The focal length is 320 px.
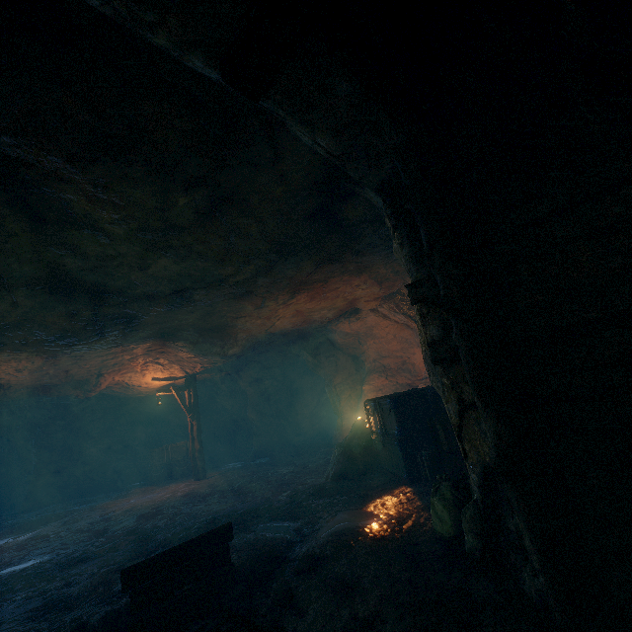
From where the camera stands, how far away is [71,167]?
3.35 meters

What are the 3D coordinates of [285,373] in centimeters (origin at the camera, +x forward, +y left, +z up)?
(1966, 187, -359)

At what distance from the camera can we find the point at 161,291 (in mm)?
6535

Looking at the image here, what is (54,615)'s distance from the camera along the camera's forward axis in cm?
423

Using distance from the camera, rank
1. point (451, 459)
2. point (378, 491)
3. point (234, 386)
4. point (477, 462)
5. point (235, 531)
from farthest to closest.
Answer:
point (234, 386)
point (378, 491)
point (235, 531)
point (451, 459)
point (477, 462)

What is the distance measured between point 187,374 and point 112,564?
30.8 ft

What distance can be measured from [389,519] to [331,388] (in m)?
9.70

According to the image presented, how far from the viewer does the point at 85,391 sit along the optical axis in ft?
44.4

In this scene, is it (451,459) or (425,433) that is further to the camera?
(425,433)

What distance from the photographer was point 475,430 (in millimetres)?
3234

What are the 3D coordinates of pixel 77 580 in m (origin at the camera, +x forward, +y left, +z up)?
(5.31, 4.01, -4.44)

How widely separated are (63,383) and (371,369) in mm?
12681

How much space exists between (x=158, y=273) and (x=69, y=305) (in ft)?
6.31

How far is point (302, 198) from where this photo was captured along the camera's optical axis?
498 cm

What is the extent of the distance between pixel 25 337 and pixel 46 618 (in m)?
4.91

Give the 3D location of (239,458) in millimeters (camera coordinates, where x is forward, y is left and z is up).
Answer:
(19281, 4670, -8707)

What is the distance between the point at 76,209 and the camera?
4066 millimetres

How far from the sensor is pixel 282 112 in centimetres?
296

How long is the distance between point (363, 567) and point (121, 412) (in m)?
20.6

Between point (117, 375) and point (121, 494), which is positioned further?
point (121, 494)

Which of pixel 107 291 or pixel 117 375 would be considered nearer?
pixel 107 291

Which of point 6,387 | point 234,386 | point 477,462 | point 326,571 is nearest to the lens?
point 477,462

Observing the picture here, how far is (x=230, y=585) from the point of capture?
3.83 metres
